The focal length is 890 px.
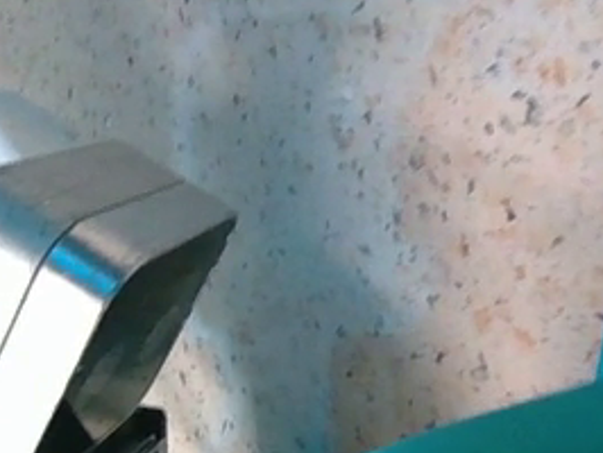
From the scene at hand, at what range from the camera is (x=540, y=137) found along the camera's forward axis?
118mm

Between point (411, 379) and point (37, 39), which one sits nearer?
point (411, 379)

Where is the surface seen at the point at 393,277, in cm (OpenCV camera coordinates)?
(1.6, 0.9, 15.4)

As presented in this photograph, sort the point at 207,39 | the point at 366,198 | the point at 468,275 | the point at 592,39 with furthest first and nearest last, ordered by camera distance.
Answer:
the point at 207,39 → the point at 366,198 → the point at 468,275 → the point at 592,39

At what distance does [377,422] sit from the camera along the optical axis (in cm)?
16.7

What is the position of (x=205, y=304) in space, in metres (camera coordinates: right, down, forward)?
(-0.024, 0.020, 0.229)

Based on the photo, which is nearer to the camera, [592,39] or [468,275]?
[592,39]

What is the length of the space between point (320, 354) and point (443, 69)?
72 mm

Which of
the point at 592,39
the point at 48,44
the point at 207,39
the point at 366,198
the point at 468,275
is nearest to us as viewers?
the point at 592,39

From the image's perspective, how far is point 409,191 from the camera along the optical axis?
0.478 feet

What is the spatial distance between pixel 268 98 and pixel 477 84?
0.206ft

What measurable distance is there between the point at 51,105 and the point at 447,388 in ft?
0.664

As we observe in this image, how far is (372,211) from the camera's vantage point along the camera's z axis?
0.512 feet

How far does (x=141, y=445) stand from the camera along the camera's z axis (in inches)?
7.63

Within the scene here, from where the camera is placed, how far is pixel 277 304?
194mm

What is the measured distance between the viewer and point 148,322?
13.6 cm

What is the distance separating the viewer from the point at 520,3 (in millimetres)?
117

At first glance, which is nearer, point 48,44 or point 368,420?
point 368,420

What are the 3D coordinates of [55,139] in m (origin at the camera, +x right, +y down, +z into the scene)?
(-0.041, -0.014, 0.157)

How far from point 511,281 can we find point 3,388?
0.070 m

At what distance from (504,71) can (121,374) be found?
0.242 feet

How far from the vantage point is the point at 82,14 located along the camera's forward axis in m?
0.264
